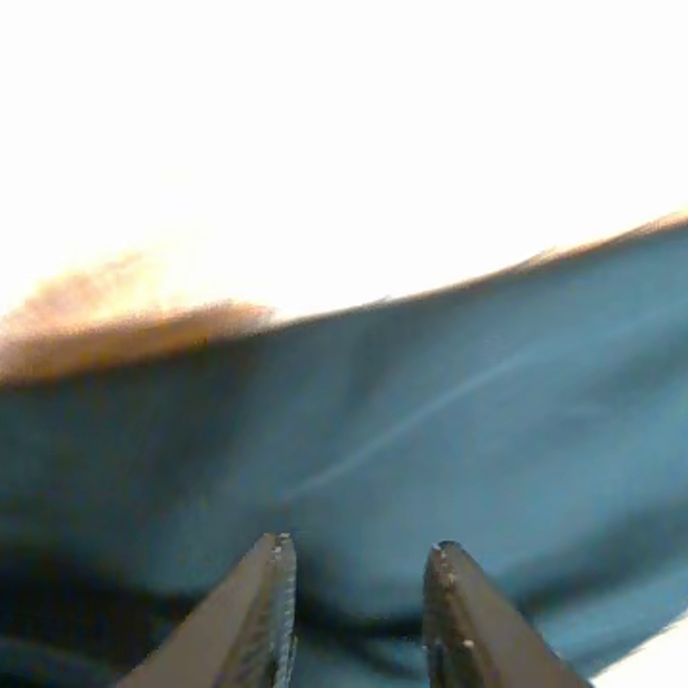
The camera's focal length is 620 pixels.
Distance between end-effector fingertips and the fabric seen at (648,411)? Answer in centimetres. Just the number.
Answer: 15.3
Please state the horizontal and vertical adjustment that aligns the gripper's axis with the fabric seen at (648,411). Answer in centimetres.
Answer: 9.8 right, then 4.2 down
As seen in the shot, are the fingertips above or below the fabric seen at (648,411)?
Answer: below
